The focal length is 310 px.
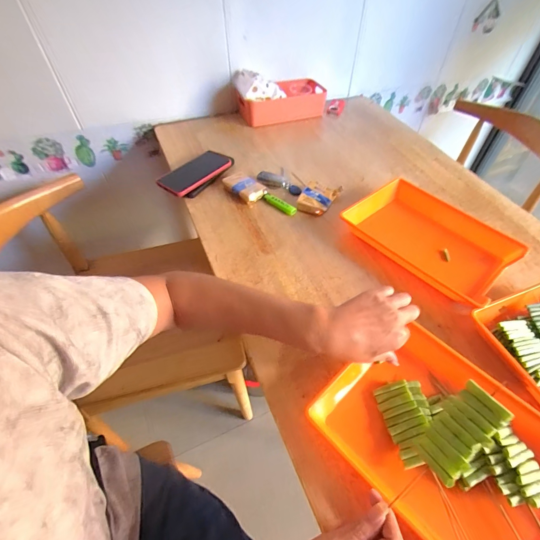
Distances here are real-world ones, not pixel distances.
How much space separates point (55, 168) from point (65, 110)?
17.3 cm

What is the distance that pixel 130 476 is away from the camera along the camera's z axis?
0.442 metres

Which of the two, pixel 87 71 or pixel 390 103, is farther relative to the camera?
pixel 390 103

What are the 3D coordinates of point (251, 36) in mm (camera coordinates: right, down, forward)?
(-37, -565, 799)

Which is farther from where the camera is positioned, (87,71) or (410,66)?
(410,66)

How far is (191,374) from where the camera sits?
2.354 ft

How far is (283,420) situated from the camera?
0.381 metres

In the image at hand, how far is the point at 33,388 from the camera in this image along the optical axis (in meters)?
0.230

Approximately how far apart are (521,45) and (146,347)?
154.2 centimetres

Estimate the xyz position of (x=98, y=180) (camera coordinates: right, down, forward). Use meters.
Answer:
(-0.432, -0.225, 0.864)

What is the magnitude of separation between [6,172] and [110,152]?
0.213 metres

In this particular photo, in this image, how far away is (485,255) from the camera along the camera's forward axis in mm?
544

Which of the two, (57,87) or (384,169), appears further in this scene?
(384,169)

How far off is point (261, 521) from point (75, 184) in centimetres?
95.5

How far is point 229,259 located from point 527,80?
1.452m

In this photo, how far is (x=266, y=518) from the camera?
803 millimetres

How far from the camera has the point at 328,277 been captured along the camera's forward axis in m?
0.531

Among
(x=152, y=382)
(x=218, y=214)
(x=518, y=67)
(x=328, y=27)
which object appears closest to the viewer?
(x=218, y=214)

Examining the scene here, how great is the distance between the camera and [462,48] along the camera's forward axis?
3.297ft

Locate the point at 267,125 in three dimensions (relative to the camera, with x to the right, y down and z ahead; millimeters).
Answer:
(1, -386, 866)

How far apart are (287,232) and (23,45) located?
1.737 ft

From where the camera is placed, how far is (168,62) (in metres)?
0.657

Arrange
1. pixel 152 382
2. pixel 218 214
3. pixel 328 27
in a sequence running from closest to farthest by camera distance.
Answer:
pixel 218 214 → pixel 152 382 → pixel 328 27
